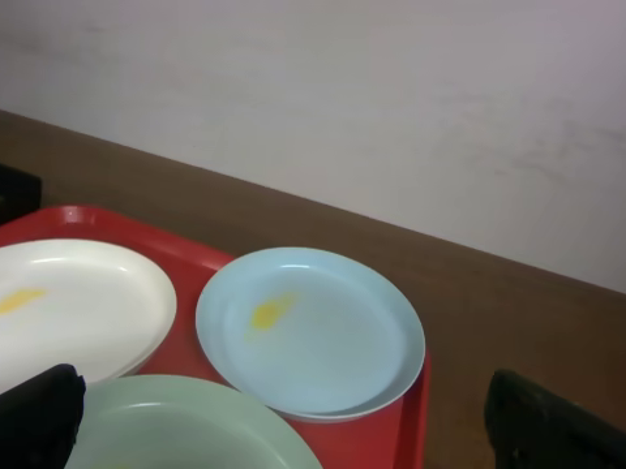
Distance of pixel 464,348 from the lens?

around 41.4 centimetres

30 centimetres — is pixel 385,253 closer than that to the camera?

nope

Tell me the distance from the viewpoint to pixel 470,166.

around 58.2 centimetres

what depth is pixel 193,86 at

around 62.3 centimetres

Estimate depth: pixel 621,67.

around 50.0 centimetres

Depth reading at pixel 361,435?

around 29.1 centimetres

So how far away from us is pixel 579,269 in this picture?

around 60.7 centimetres

